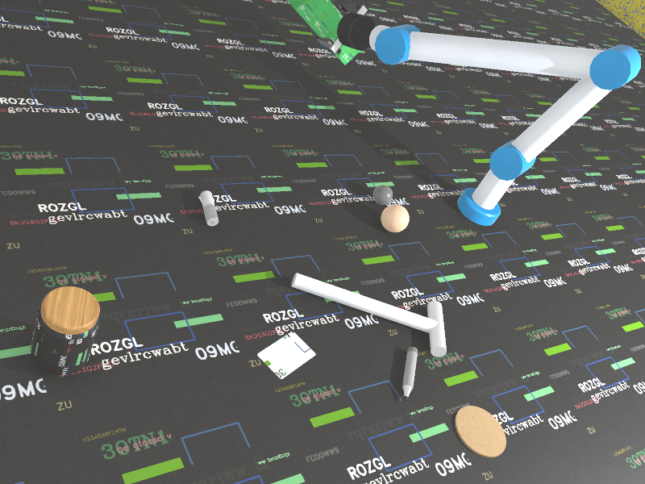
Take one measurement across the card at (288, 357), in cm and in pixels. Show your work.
True span: about 5.2 cm
Endpoints: (277, 341), (296, 368)
Span in the image = sqrt((296 - 277)^2 + (368 - 341)^2) = 33 px
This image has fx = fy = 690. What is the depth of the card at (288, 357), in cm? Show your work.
Depth = focal length * true span / span in the image = 690 * 5.2 / 33 = 108.7 cm
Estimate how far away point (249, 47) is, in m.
1.725
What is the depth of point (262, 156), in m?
1.406
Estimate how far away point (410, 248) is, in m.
1.382
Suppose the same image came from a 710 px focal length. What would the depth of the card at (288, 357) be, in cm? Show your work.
Depth = focal length * true span / span in the image = 710 * 5.2 / 33 = 111.9 cm
